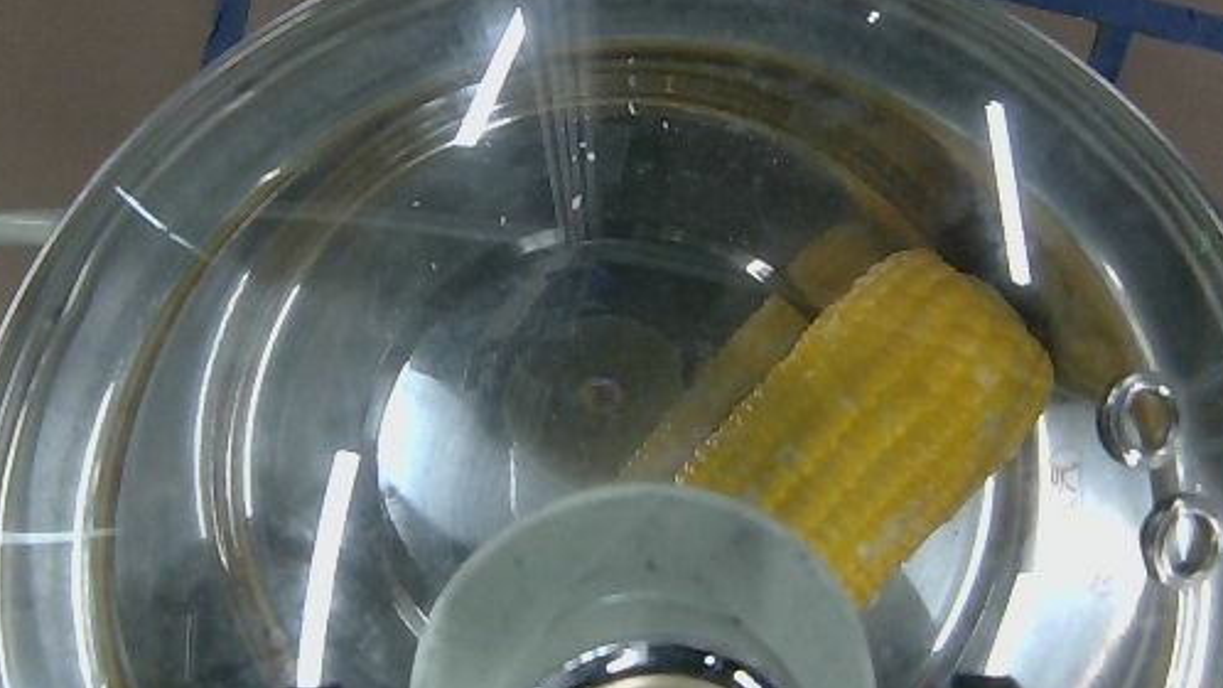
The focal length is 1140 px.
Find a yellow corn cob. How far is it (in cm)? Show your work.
Pixel: (912, 426)
Endpoints: (794, 348), (961, 504)
Size in pixels = √((961 - 794)² + (504 - 348)²) = 229 px
Actual size ≈ 4.8 cm
Depth = focal length · actual size / size in pixels = 1140 · 4.8 / 229 = 23.9 cm
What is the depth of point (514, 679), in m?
0.155
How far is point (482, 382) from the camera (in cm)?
29.8
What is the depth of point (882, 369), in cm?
24.0
